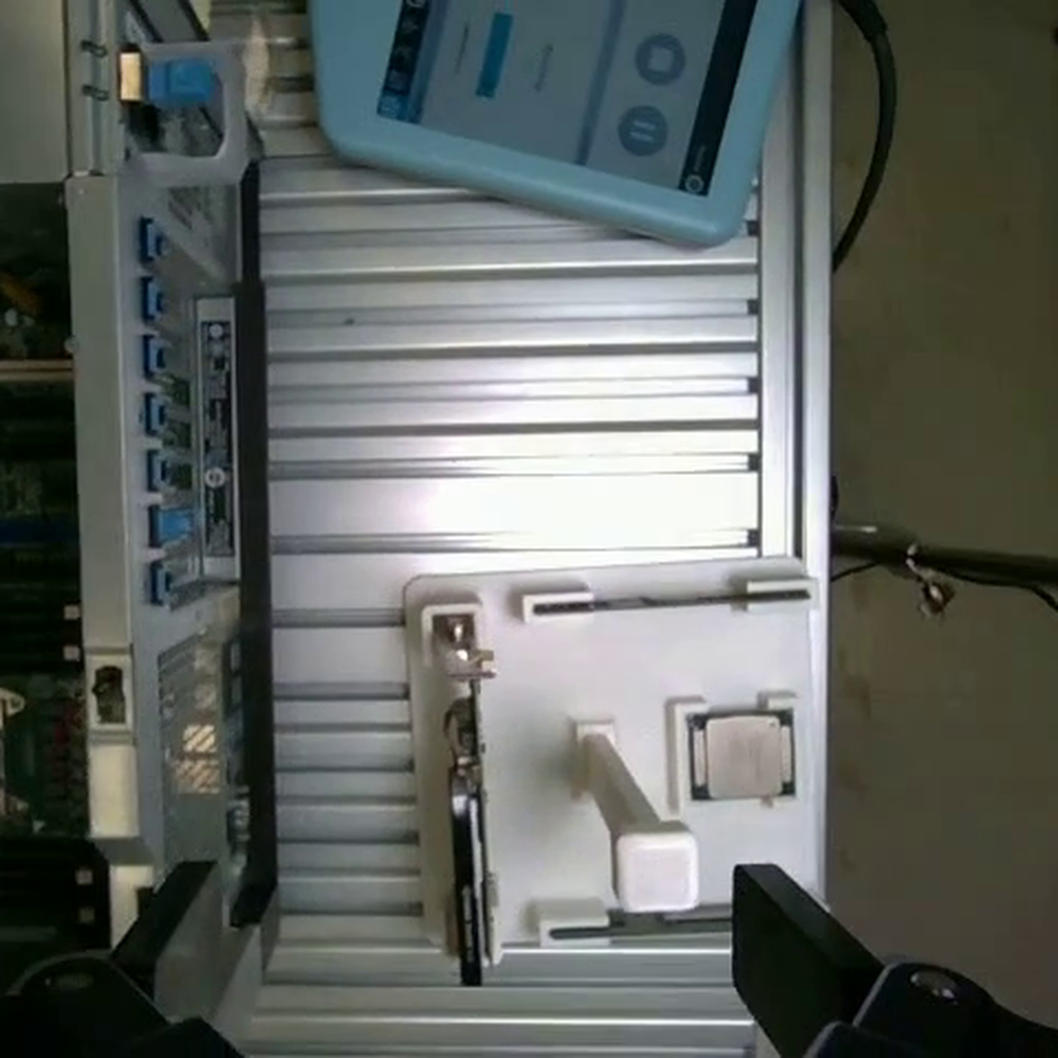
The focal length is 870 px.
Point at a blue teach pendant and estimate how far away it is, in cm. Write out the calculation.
Pixel: (545, 89)
Endpoints: (322, 124), (765, 124)
Span in pixels = 765 - 322 = 443 px
Real span ≈ 21.0 cm
Distance from the camera = focal length × real span / span in pixels = 870 × 21.0 / 443 = 41.2 cm
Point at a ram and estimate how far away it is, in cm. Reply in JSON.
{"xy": [677, 598], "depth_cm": 44.4}
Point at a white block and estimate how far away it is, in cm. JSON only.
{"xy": [642, 847], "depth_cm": 31.1}
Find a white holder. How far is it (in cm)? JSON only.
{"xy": [746, 662], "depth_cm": 44.6}
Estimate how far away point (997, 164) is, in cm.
126.4
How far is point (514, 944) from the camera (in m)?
0.463
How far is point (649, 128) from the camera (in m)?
0.412
